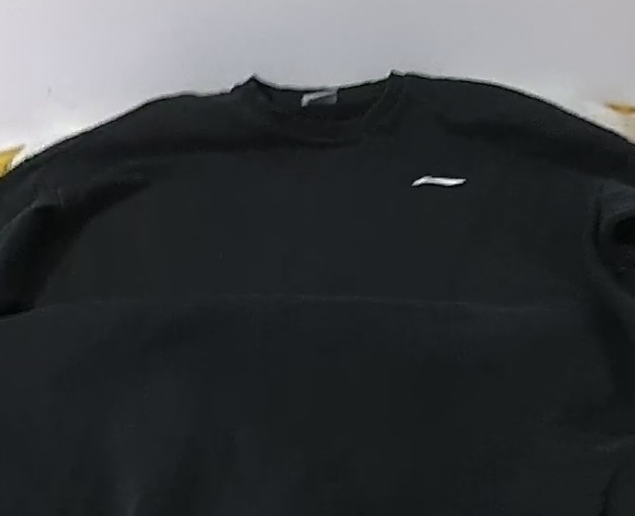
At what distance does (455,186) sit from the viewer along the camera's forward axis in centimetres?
47.8

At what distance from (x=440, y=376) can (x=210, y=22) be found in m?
0.523

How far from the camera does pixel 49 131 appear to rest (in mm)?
669

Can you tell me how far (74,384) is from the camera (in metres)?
0.300

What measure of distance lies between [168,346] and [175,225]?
0.146 meters

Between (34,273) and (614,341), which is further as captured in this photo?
(34,273)

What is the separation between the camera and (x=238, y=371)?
11.99 inches

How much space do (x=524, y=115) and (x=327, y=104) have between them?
21.2 centimetres

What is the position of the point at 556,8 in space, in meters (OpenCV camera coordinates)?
(0.257, -0.300, 0.573)

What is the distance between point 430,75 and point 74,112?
0.432 meters

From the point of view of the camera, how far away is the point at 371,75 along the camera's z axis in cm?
63.8

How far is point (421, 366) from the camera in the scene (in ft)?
0.978

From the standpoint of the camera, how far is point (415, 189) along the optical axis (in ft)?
1.576

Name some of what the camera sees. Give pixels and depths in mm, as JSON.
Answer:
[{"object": "black sweatshirt", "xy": [331, 373], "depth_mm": 299}]

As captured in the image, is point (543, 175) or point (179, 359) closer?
point (179, 359)

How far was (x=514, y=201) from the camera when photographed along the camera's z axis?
44.5 centimetres

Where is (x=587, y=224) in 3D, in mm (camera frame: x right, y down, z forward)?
(193, -30, 381)

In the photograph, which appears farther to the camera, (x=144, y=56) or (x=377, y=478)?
(x=144, y=56)
